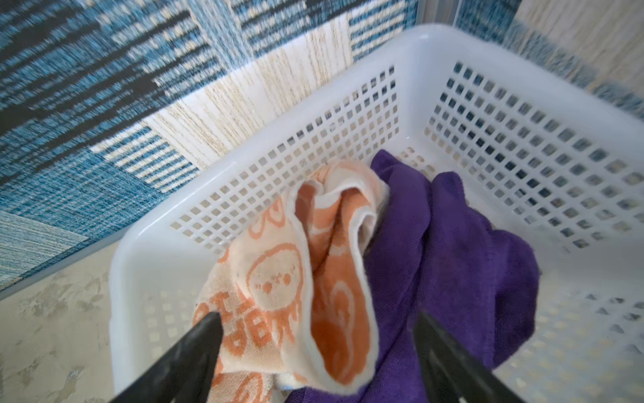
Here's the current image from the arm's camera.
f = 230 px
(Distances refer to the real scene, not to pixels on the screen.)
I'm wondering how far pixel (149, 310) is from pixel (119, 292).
Just about 2.4 cm.
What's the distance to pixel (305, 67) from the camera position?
27.7 cm or so.
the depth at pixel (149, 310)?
Roughly 17.7 cm from the viewpoint.
